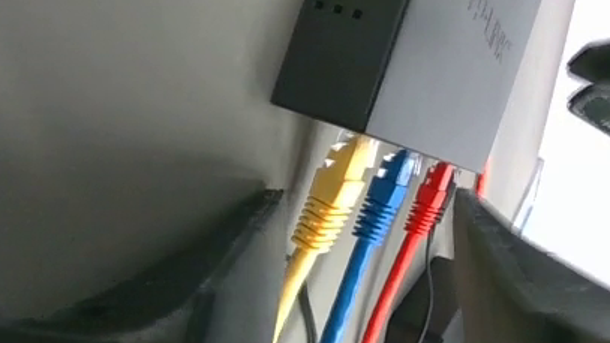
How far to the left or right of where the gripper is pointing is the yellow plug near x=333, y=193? 0.7 centimetres to the left
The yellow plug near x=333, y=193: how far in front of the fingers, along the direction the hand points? Around 0.9 centimetres
